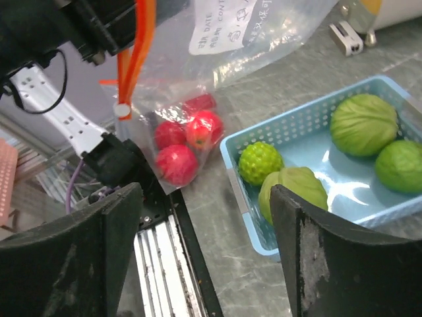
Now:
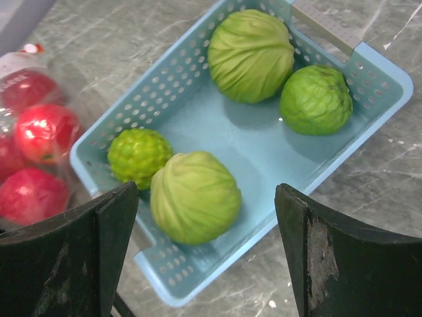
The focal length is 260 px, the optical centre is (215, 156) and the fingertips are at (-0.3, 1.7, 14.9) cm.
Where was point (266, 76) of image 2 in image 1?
[372, 137]
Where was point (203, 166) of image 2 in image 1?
[310, 175]
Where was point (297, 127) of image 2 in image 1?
[385, 178]
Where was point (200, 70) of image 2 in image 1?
[320, 124]
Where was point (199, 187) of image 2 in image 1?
[305, 186]
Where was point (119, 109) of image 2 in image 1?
[261, 127]
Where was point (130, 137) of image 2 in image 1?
[263, 145]
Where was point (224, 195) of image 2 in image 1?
[319, 199]
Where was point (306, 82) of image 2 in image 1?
[403, 147]
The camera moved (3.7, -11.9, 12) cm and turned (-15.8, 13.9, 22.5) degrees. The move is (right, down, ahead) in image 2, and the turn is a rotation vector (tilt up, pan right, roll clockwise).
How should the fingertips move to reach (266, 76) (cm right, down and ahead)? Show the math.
Match in image 1: (372, 137)
Lens distortion: small
Without the rotation = (372, 137) rotated by (15.8, -13.9, -22.5) degrees = (274, 22)
Shift in y = 22 − 76 = -54 px
Pixels from centre = 22 − 156 = -134 px
Depth = (focal length × move down − pixels from centre × move ahead) ÷ shift = (260 × (-11.9) − (-134) × 12) ÷ (-54) = (-3094 − (-1608)) ÷ (-54) = -1486 ÷ (-54) = 27.5 cm
Right of the camera = (x − centre x) × depth ÷ focal length = (266 − 215) × 27.5 ÷ 260 = 5.4 cm
Down from the camera = (y − centre y) × depth ÷ focal length = (76 − 156) × 27.5 ÷ 260 = -8.5 cm
Offset = (right, down, depth) − fingertips = (5.4, -8.5, 27.5) − (-0.3, 1.7, 14.9) = (5.7, -10.2, 12.6) cm
Between the fingers? no
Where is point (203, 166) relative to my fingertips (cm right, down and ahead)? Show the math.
Match in image 1: (310, 175)
Lens distortion: small
Without the rotation = (310, 175) rotated by (15.8, -13.9, -22.5) degrees = (232, 80)
Shift in y = 80 − 166 = -86 px
Pixels from centre = 80 − 156 = -76 px
Depth = (focal length × move down − pixels from centre × move ahead) ÷ shift = (260 × (-11.9) − (-76) × 12) ÷ (-86) = (-3094 − (-912)) ÷ (-86) = -2182 ÷ (-86) = 25.4 cm
Right of the camera = (x − centre x) × depth ÷ focal length = (203 − 215) × 25.4 ÷ 260 = -1.2 cm
Down from the camera = (y − centre y) × depth ÷ focal length = (166 − 156) × 25.4 ÷ 260 = 1.0 cm
Offset = (right, down, depth) − fingertips = (-1.2, 1.0, 25.4) − (-0.3, 1.7, 14.9) = (-0.9, -0.7, 10.5) cm
Between the fingers? no
